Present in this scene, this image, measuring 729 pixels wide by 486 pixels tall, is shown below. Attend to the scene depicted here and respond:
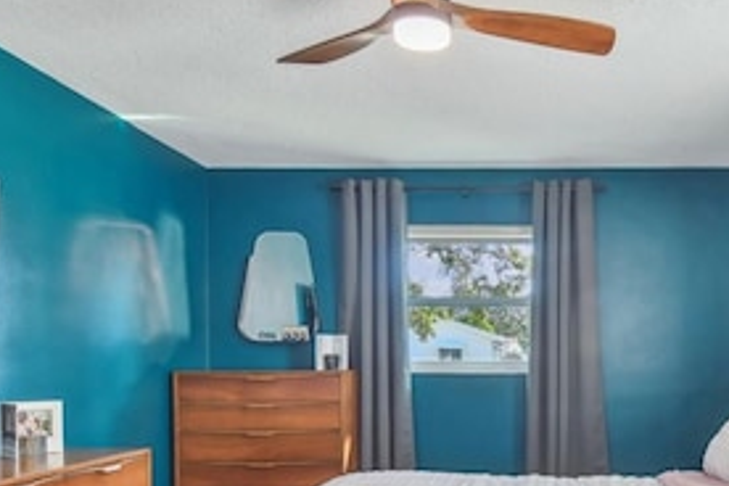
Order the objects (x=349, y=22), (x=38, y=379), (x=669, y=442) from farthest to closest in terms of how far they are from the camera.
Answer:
(x=669, y=442)
(x=38, y=379)
(x=349, y=22)

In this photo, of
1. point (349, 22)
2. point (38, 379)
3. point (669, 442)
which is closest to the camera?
point (349, 22)

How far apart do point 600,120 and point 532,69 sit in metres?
0.75

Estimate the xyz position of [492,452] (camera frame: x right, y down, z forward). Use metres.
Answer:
(0.85, 1.40, 4.58)

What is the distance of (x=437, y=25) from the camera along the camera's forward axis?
2.21 m

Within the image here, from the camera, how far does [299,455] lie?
4193 millimetres

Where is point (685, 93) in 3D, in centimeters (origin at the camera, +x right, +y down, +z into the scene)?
(151, -71, 326)

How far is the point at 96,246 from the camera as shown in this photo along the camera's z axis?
13.1ft

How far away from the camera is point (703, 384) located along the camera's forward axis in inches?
168

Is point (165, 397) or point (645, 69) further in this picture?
point (165, 397)

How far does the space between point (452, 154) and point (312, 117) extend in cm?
93

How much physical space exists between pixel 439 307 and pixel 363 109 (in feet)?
5.24

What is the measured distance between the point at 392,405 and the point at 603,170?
81.6 inches

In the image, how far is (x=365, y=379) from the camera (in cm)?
466

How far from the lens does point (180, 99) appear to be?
392 cm

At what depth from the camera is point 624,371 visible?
4407 millimetres

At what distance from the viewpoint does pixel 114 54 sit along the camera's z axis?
11.3ft

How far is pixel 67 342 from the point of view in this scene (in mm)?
3721

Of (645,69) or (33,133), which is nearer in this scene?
(645,69)

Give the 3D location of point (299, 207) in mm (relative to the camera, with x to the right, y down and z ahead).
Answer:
(-368, -206, 5078)

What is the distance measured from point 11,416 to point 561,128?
9.26ft

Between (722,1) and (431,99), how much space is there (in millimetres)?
1497
